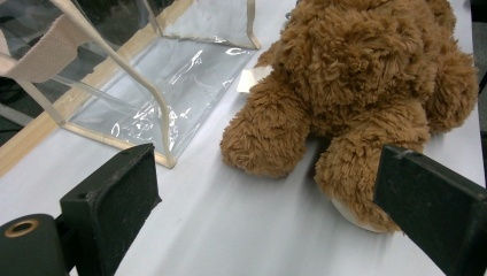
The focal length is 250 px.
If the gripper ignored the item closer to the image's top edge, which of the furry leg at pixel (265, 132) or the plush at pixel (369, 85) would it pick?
the furry leg
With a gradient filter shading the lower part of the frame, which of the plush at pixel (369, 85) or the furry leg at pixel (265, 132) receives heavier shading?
the furry leg
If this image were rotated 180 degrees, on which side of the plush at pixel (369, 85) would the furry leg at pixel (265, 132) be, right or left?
right
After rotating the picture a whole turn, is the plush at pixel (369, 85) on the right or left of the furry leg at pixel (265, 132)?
right
